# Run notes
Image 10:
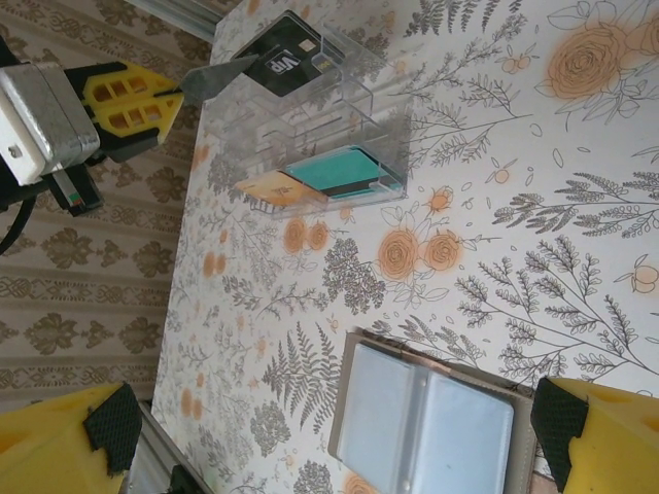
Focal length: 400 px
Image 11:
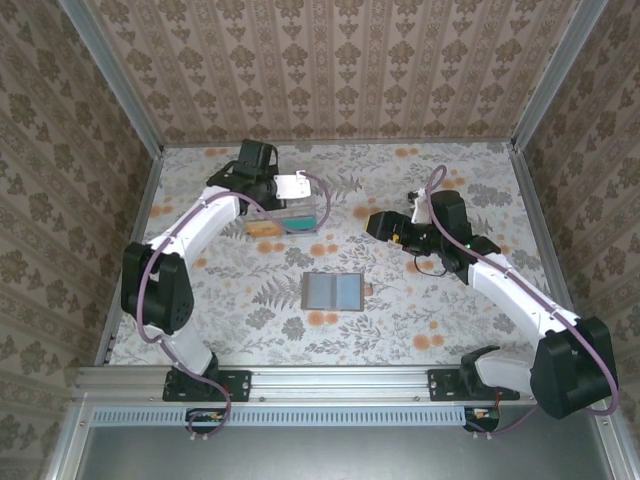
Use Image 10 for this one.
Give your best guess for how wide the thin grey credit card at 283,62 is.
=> Approximately 52mm.
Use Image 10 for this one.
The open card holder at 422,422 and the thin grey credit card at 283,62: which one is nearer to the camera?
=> The open card holder sits closer.
